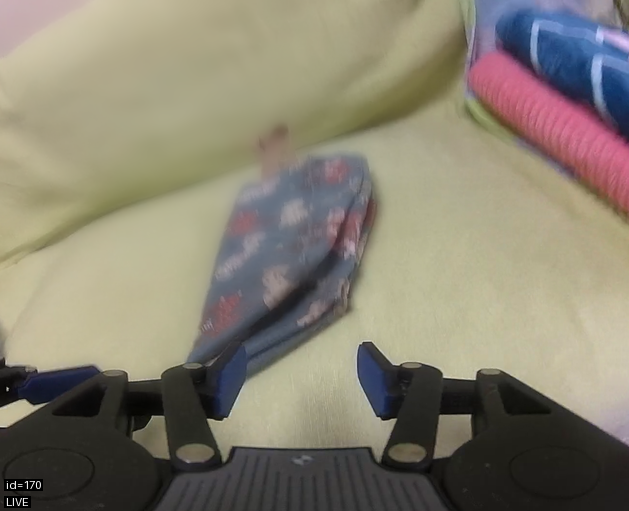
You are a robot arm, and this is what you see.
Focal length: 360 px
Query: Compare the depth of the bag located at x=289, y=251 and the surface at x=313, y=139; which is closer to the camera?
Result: The bag located at x=289, y=251.
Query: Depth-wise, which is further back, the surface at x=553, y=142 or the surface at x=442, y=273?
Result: My answer is the surface at x=553, y=142.
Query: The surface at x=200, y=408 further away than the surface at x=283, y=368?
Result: no
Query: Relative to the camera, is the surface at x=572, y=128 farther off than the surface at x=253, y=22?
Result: no
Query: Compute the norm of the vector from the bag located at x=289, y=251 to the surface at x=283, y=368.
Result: Roughly 101 millimeters.
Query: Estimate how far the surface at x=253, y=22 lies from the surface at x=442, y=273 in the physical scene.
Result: Roughly 504 millimeters.
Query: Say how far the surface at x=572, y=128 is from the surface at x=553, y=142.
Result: Estimated: 39 millimeters.
